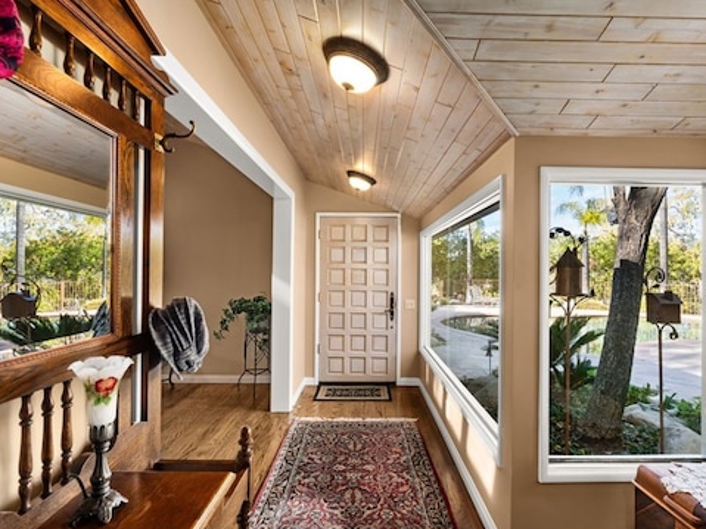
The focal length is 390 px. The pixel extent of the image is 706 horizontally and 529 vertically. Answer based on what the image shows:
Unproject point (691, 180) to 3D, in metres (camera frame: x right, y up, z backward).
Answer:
(1.61, 0.39, -1.81)

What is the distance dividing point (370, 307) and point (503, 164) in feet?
10.5

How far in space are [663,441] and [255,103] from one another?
123 inches

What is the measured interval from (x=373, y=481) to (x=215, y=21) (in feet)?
9.14

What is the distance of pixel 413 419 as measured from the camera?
372 centimetres

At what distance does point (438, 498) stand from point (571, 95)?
231 centimetres

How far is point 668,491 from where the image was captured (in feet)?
4.53

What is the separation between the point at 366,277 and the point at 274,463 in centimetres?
259

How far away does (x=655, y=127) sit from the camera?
175 centimetres

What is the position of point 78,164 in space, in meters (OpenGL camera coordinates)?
(-0.74, 0.27, -1.10)

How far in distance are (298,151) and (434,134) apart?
75.3 inches

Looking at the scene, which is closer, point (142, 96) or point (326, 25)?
point (142, 96)

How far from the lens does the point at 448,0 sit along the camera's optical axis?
124 cm

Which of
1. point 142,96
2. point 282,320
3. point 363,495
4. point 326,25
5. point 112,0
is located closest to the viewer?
point 112,0

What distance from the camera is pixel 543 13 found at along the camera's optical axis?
49.1 inches

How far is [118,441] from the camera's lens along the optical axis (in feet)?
3.83

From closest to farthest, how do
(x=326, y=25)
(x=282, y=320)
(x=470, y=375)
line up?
1. (x=326, y=25)
2. (x=470, y=375)
3. (x=282, y=320)

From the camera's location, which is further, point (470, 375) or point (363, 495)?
point (470, 375)

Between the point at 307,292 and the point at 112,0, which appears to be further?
the point at 307,292

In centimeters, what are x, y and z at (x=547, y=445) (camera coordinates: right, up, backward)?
(92, -86, -180)

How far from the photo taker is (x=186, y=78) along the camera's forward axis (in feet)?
5.51

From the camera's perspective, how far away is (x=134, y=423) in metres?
1.28

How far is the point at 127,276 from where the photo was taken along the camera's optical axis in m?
1.27
